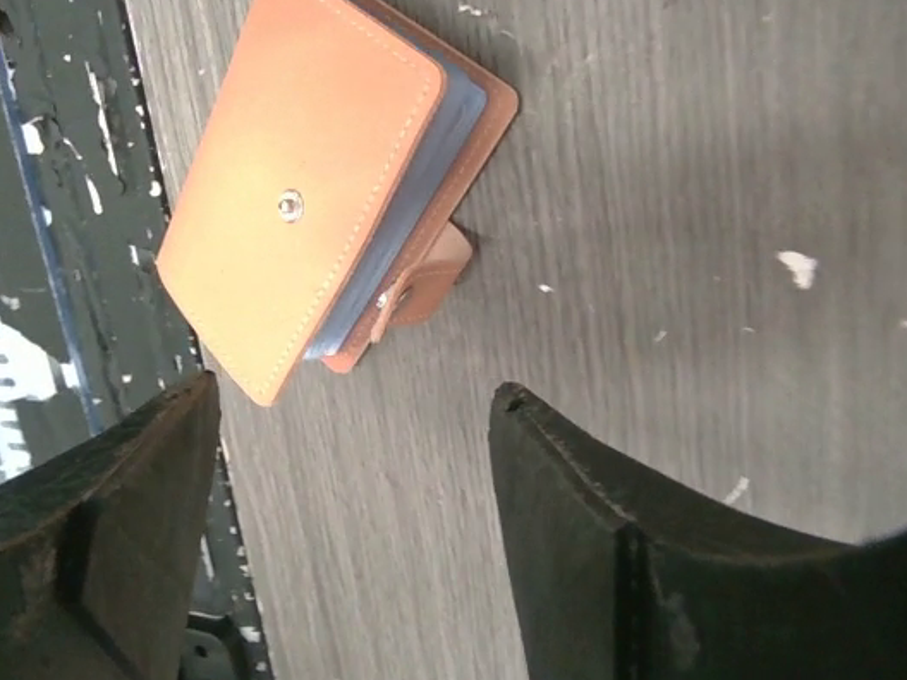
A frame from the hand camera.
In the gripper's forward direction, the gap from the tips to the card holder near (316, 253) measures 2.0 inches.
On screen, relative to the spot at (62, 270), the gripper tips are lower.
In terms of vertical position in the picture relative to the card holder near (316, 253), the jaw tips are further down.
